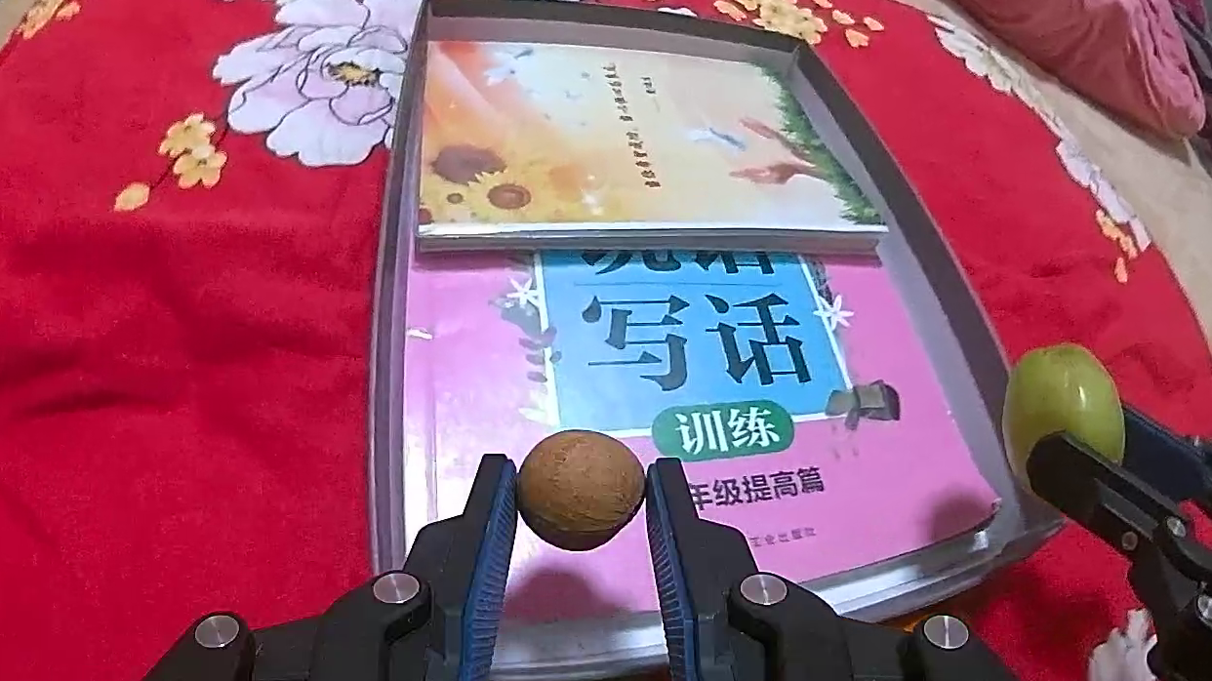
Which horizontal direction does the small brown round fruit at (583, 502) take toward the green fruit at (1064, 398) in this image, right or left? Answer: right
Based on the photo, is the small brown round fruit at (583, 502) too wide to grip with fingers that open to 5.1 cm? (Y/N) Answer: N.
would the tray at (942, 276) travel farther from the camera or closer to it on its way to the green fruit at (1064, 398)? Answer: closer
